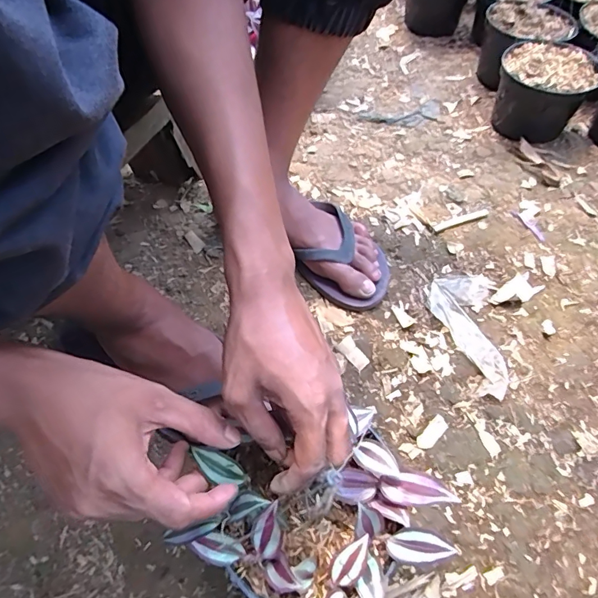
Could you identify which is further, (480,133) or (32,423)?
(480,133)

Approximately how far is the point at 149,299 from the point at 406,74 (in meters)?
0.703

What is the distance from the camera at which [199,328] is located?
0.466 meters

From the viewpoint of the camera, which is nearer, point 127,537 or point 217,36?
point 217,36

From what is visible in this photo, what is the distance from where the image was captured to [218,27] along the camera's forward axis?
29.8 cm

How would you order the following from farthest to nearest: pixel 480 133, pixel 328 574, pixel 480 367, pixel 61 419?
pixel 480 133
pixel 480 367
pixel 328 574
pixel 61 419

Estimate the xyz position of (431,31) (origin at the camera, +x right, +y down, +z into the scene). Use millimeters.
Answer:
(285, -575, 906)

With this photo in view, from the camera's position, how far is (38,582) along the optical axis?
40.9 cm

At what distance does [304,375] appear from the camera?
0.286 metres

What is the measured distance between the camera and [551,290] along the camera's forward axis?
0.563 meters

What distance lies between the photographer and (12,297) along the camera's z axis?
0.545ft

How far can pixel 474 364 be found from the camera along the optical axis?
0.501 metres

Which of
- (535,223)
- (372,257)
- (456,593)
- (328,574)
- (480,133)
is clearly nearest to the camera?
(328,574)

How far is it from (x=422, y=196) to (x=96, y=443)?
0.547 meters

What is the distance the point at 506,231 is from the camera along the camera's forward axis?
615mm

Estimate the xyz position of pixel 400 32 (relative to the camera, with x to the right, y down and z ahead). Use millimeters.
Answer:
(219, -574, 910)

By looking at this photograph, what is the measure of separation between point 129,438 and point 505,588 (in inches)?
14.21

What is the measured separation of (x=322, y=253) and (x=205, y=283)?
161 mm

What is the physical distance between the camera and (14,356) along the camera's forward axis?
11.20 inches

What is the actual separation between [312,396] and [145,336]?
228 millimetres

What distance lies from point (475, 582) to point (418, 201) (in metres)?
0.469

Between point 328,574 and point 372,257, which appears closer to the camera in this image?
point 328,574

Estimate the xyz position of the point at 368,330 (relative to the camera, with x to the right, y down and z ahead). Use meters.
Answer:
(0.085, 0.038, 0.536)
